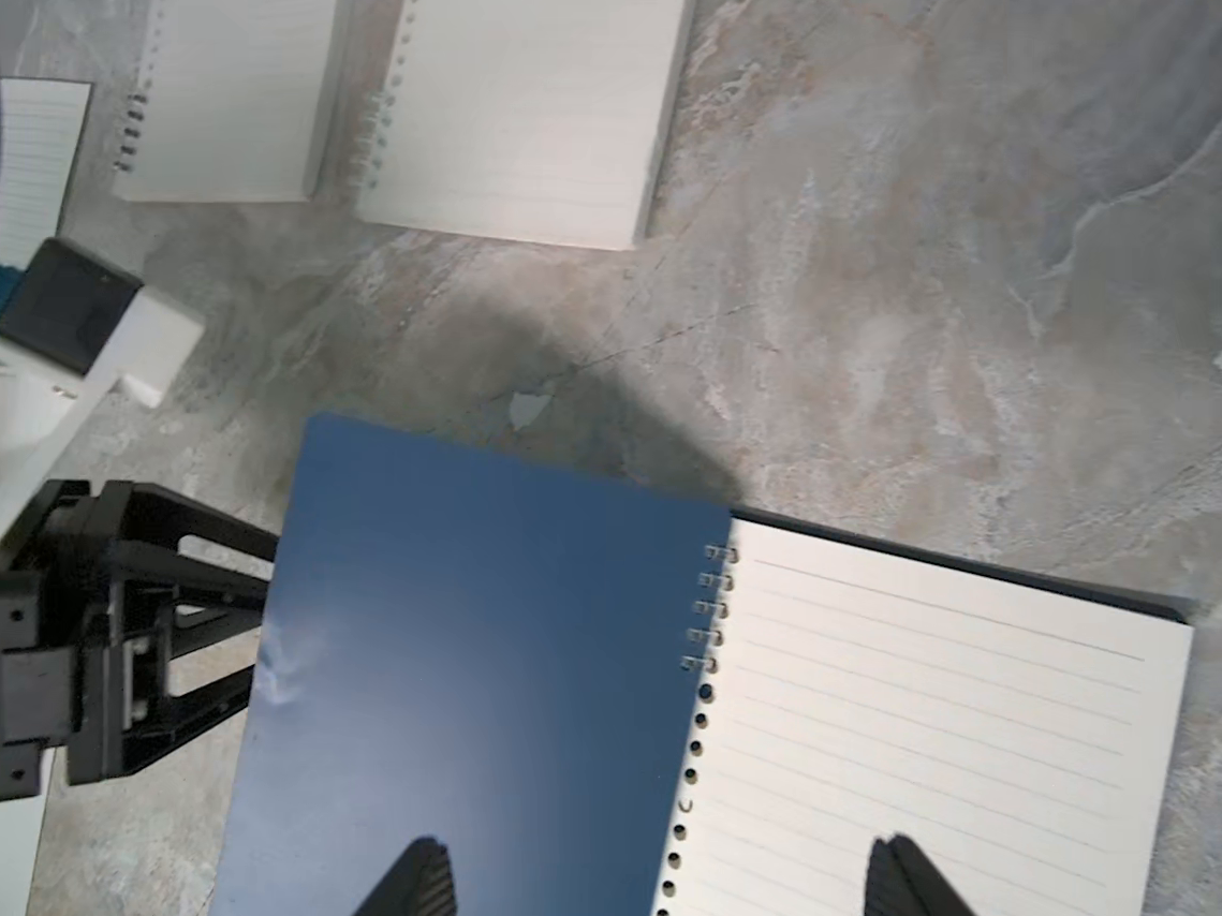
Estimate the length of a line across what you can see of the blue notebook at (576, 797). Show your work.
Physical size ≈ 29.2 cm
Edges: (246, 729), (1139, 914)
Size in the image = sqrt((1139 - 246)^2 + (914 - 729)^2) = 912 px
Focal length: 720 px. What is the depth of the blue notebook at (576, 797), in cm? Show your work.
Depth = focal length * physical size / size in the image = 720 * 29.2 / 912 = 23.1 cm
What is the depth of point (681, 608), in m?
0.260
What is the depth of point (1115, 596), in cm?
22.9
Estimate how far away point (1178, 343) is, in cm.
22.9
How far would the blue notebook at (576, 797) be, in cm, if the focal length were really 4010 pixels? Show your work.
Depth = focal length * physical size / size in the image = 4010 * 29.2 / 912 = 128.4 cm
